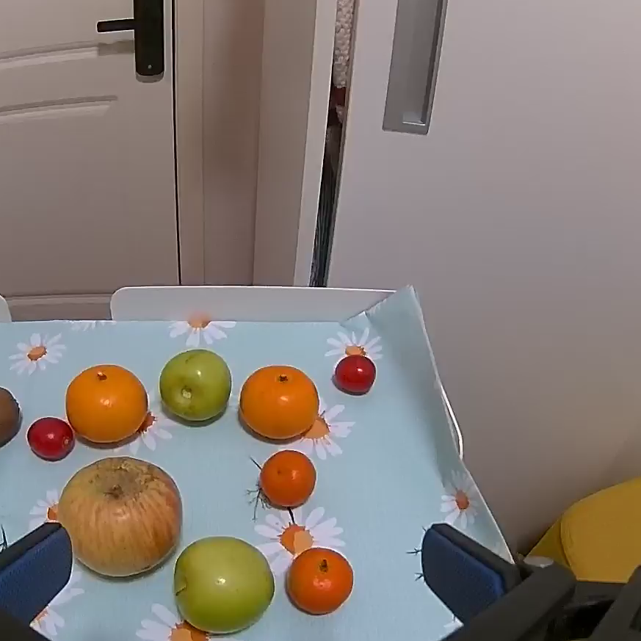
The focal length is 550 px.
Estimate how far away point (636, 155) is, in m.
0.450
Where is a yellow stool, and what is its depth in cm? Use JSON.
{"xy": [620, 529], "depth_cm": 72.1}
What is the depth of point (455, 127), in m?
0.450
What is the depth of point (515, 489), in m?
0.877
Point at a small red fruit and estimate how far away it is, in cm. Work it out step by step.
Pixel: (49, 435)
Endpoints: (44, 418), (58, 460)
Size in pixels = sqrt((58 - 44)**2 + (460 - 418)**2) = 44 px
True size ~ 3.2 cm
Distance from the camera = focal length * true size / size in pixels = 550 * 3.2 / 44 = 40.0 cm
